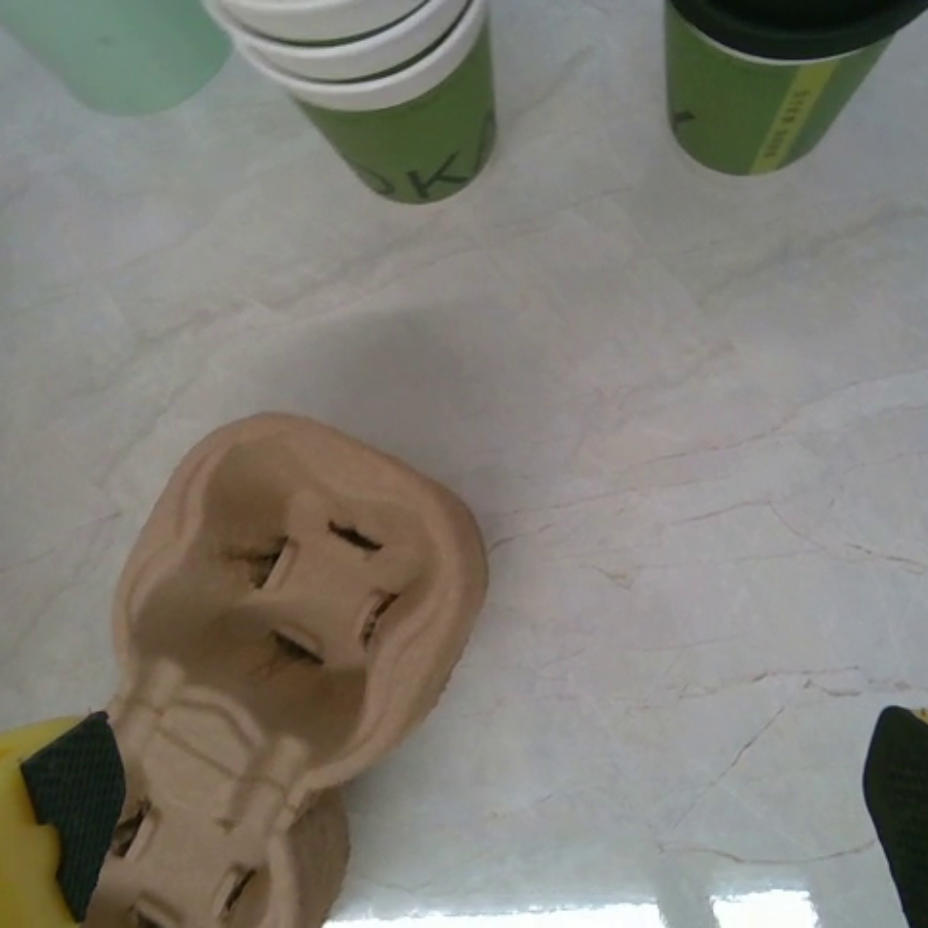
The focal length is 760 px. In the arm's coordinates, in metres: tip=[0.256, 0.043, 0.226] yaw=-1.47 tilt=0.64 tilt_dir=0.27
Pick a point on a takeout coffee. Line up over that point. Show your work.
Takeout coffee: pixel (780, 74)
Where the gripper would land: (558, 647)
Offset right in the picture ~ 0.076 m
Offset up in the picture ~ 0.175 m
Picture right, in the arm's axes = (cos(yaw), sin(yaw)) = (cos(-1.47), sin(-1.47)) = (0.101, -0.995)
Picture up, in the arm's axes = (-sin(yaw), cos(yaw)) = (0.995, 0.101)
Move = offset right * picture right + offset up * picture up = 0.076 * (0.101, -0.995) + 0.175 * (0.995, 0.101) = (0.182, -0.058) m
Goal = tip + move = (0.256, 0.043) + (0.182, -0.058) = (0.438, -0.015) m
Length of the move = sqrt(0.182**2 + (-0.058)**2) = 0.191 m
Lined up to begin with (within 0.02 m)? 0.191 >= 0.02, so no
